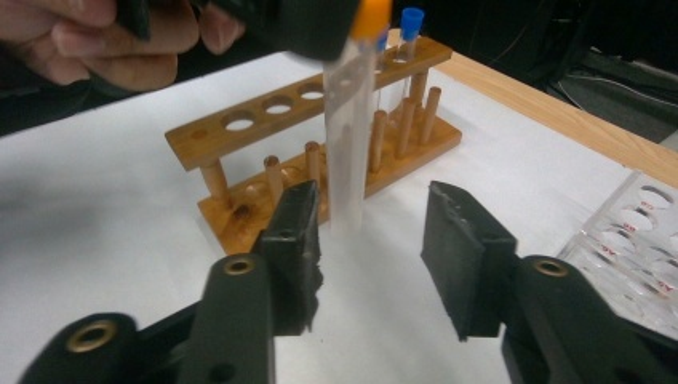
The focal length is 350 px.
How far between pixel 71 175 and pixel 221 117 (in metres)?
0.193

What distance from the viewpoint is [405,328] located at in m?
0.219

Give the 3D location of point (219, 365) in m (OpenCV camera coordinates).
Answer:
(-0.017, 0.024, 0.048)

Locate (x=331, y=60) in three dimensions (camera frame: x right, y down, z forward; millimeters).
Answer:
(-2, -34, 91)

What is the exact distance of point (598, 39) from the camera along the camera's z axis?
177.9cm

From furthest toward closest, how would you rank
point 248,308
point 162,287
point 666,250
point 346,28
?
point 162,287 → point 666,250 → point 346,28 → point 248,308

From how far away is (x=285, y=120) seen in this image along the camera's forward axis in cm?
23.1

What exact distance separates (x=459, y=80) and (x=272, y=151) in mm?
288

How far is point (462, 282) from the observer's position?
79mm

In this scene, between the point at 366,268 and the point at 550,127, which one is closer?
the point at 366,268

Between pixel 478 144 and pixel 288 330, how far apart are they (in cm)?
31.5

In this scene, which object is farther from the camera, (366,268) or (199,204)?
(199,204)

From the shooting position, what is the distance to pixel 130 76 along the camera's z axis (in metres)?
0.151

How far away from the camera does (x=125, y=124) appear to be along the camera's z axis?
0.372 meters

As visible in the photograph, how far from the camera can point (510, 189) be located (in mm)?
303

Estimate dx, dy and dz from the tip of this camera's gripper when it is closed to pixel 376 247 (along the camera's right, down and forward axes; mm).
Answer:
(20, 36, 150)

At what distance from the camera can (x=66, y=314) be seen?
8.91 inches

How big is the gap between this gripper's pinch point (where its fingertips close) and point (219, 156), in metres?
0.135

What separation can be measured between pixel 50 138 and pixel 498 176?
1.460ft

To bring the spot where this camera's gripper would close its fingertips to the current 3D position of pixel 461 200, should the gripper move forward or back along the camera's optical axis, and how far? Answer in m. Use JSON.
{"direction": "back", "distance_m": 0.023}

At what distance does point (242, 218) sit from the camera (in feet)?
0.859

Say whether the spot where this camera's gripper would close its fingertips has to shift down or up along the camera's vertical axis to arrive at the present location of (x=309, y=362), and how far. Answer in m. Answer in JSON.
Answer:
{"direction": "down", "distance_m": 0.095}

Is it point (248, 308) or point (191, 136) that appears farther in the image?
point (191, 136)

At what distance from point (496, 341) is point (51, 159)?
412 mm

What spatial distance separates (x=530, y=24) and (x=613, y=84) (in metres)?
0.673

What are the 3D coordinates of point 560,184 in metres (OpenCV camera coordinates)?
(0.197, -0.006, 0.306)

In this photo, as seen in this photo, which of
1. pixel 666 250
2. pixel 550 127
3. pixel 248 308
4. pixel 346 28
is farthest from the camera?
pixel 550 127
